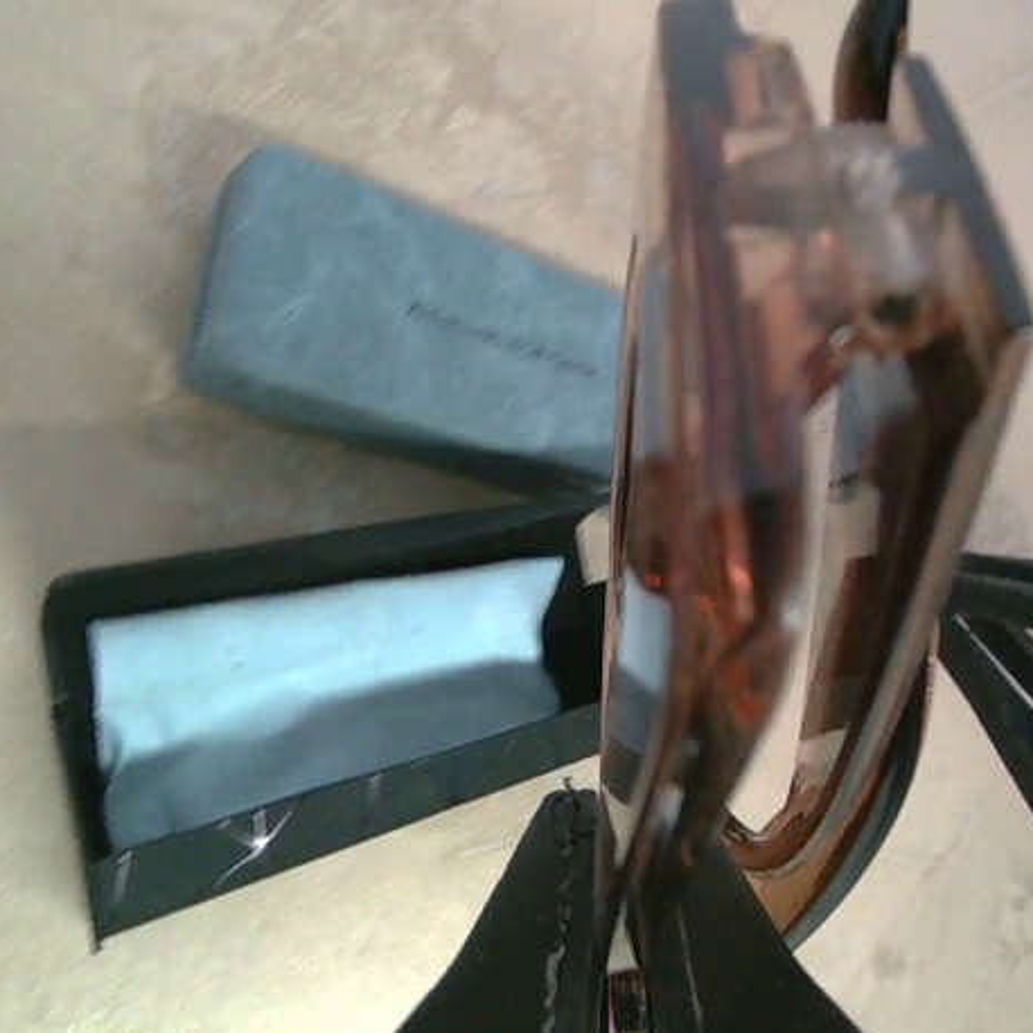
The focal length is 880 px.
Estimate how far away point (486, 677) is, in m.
0.275
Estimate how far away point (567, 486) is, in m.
0.288
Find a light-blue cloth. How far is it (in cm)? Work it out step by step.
Position in the image: (240, 704)
Edges: (97, 737), (543, 668)
Size in pixels = √((543 - 97)² + (737 - 668)²) = 451 px
Physical size ≈ 12.6 cm
Distance = focal length · physical size / size in pixels = 880 · 12.6 / 451 = 24.6 cm
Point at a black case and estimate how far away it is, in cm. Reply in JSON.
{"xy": [145, 883], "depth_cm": 18.8}
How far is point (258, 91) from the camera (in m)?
0.262
